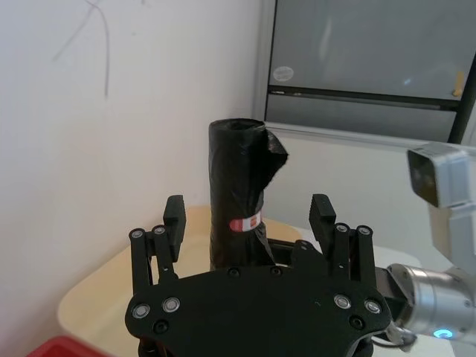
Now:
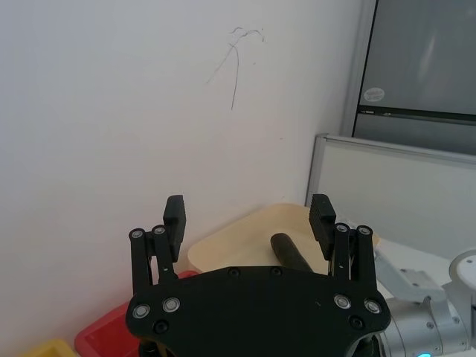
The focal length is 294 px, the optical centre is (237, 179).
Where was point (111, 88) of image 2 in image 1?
out of view
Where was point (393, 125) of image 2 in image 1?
[303, 105]
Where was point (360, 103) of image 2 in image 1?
[270, 83]
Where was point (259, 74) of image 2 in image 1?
[143, 48]
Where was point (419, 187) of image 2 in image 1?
[333, 170]
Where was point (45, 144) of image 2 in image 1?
out of view
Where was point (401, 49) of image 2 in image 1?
[307, 25]
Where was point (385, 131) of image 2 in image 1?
[296, 112]
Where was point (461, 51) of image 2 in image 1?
[360, 30]
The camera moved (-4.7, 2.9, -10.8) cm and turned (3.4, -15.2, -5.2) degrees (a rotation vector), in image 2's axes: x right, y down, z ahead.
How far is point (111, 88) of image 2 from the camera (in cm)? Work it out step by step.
In image 1: out of view, so can't triangulate
Depth ≈ 33.8 cm
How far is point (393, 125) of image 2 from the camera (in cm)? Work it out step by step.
In image 1: (303, 105)
Lens distortion: small
Corrected for the turn = (303, 105) rotated by (-3.4, 15.2, 5.2) degrees = (397, 127)
Parallax in x = 397 − 393 = 4 px, too small to triangulate
Depth ≈ 104.6 cm
